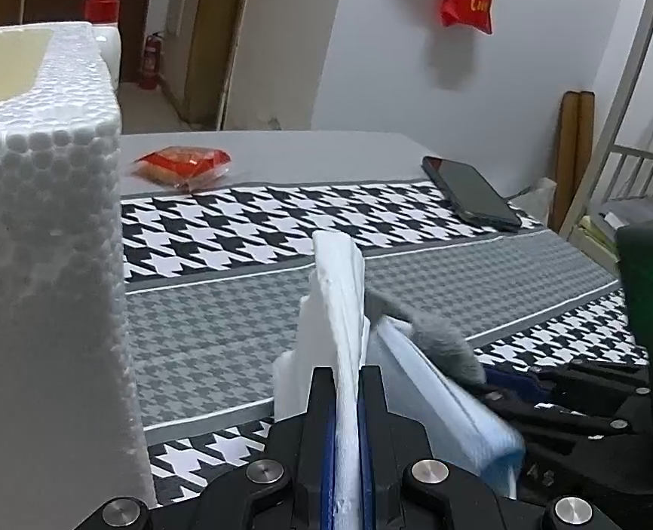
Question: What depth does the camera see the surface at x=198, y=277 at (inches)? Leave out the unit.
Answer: 12.1

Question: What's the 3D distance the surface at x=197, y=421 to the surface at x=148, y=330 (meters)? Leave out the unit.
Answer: 0.071

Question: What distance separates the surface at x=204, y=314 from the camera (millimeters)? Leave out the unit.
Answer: 278

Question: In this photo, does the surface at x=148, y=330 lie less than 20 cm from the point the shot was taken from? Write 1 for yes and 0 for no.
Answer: 0

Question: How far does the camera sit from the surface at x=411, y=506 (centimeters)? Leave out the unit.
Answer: 7.2

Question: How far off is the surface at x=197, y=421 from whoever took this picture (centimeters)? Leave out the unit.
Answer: 21.2

